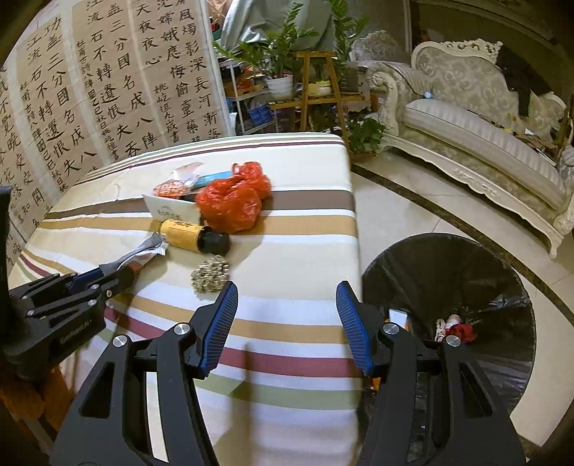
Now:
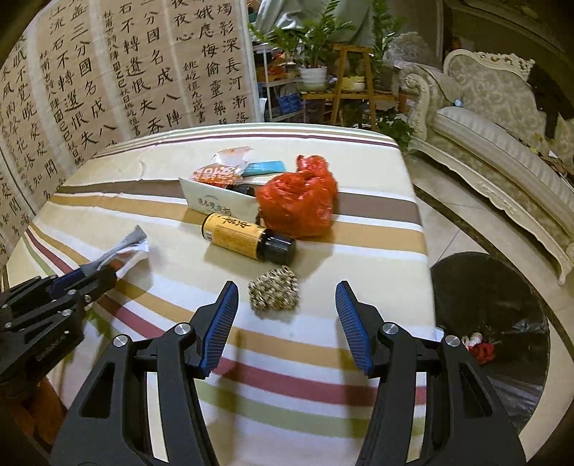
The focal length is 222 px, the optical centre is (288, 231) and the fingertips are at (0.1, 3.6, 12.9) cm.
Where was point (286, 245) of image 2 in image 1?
[218, 237]
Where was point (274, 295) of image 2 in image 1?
[207, 279]
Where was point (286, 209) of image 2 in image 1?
[216, 209]
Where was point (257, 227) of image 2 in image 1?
[198, 225]
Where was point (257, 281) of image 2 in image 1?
[197, 269]
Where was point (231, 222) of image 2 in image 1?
[179, 224]
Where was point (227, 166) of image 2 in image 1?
[179, 181]
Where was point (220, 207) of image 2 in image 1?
[173, 215]
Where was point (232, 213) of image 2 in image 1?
[181, 218]
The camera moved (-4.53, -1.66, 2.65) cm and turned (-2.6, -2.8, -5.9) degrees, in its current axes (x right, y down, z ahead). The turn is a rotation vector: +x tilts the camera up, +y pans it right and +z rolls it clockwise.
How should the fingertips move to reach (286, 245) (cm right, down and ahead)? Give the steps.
Same point in image 1: (218, 237)
Lens distortion: small
With the camera's turn undone = (218, 237) rotated by (2.6, 2.8, 5.9) degrees = (230, 220)
Disparity in x = 230 - 286 = -56 px
Pixels from centre = 230 - 288 = -58 px
Depth = (focal length · move right - pixels from centre · move ahead) / disparity = (222 · (-4.53) - (-58) · 2.65) / (-56) = (-1005.66 - (-153.7)) / (-56) = -851.96 / (-56) = 15.2 cm
Right of the camera = (x - centre x) · depth / focal length = (286 - 288) · 15.2 / 222 = -0.1 cm
Down from the camera = (y - centre y) · depth / focal length = (245 - 231) · 15.2 / 222 = 1.0 cm
From the fingertips = (right, down, depth) - fingertips = (-0.1, 1.0, 15.2) - (0.1, 3.6, 12.9) = (-0.2, -2.6, 2.3) cm
Between the fingers? no
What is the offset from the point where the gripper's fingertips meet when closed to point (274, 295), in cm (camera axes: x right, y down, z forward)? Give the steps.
Same point in image 1: (207, 279)
Lens distortion: too large to triangulate
Depth by eye ≈ 13.0 cm
Right of the camera = (x - centre x) · depth / focal length = (274 - 288) · 13.0 / 222 = -0.8 cm
Down from the camera = (y - centre y) · depth / focal length = (295 - 231) · 13.0 / 222 = 3.7 cm
From the fingertips = (right, down, depth) - fingertips = (-0.8, 3.7, 13.0) - (0.1, 3.6, 12.9) = (-0.9, 0.1, 0.1) cm
Between the fingers? yes
